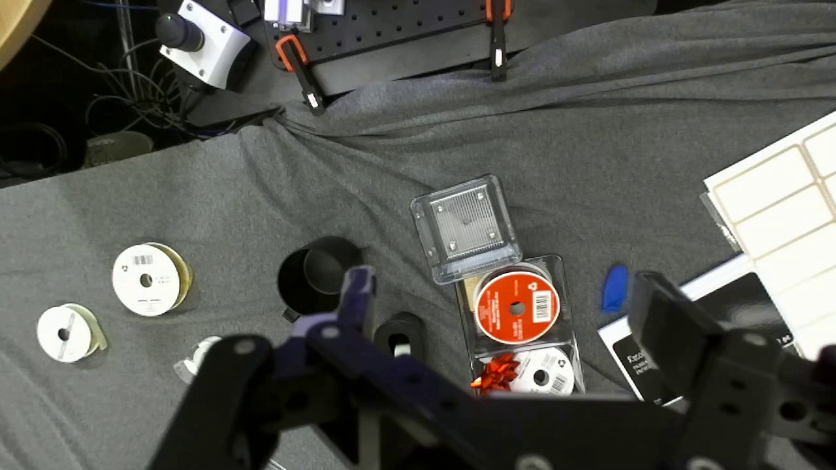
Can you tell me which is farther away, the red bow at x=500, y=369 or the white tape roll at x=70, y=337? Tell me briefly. the white tape roll
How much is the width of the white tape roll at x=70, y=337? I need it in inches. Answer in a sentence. It measures about 3.6 in.
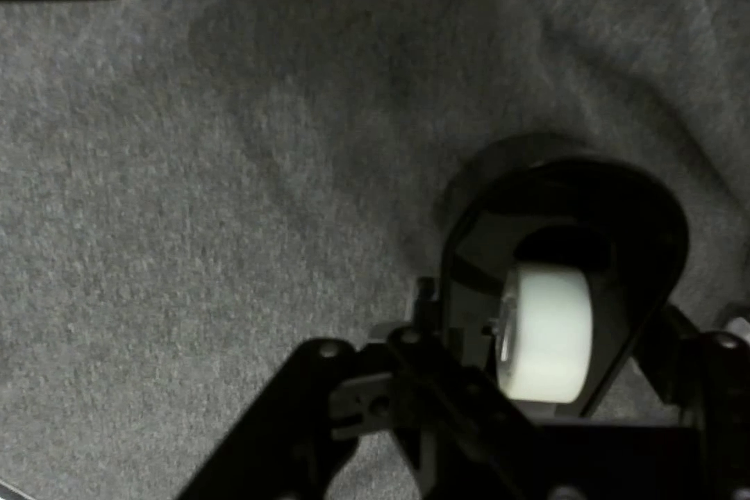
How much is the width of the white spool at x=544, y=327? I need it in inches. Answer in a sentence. It measures about 1.0 in.
